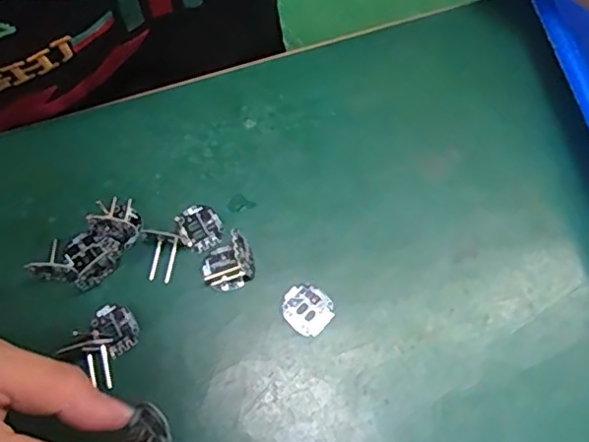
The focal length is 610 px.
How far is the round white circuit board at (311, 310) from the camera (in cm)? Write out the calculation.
Edge pixels: (287, 291), (326, 327)
Real size ≈ 2.6 cm
Size in pixels = √((326 − 287)² + (327 − 291)²) = 53 px
Depth = focal length × real size ÷ size in pixels = 610 × 2.6 ÷ 53 = 29.9 cm
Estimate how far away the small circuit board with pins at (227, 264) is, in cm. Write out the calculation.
Edge pixels: (204, 284), (248, 242)
Real size ≈ 3.0 cm
Size in pixels = √((248 − 204)² + (284 − 242)²) = 61 px
Depth = focal length × real size ÷ size in pixels = 610 × 3.0 ÷ 61 = 30.0 cm
